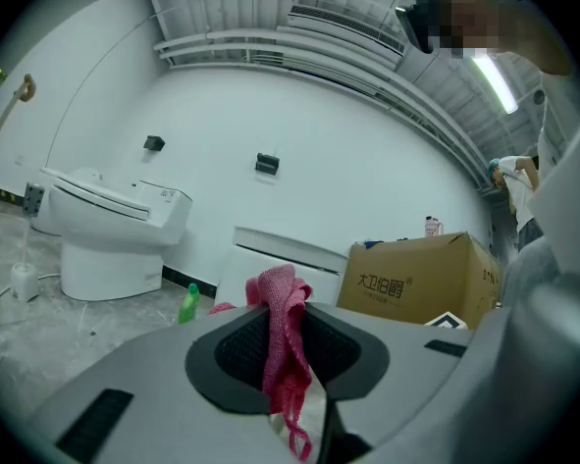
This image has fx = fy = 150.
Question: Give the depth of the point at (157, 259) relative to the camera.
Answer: The camera is 67.4cm from the point at (157, 259).

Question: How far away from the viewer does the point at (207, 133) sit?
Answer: Approximately 105.3cm.

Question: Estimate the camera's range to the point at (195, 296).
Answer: That's 46.8cm.

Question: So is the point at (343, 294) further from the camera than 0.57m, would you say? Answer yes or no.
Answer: yes

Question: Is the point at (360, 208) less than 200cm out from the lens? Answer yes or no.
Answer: yes

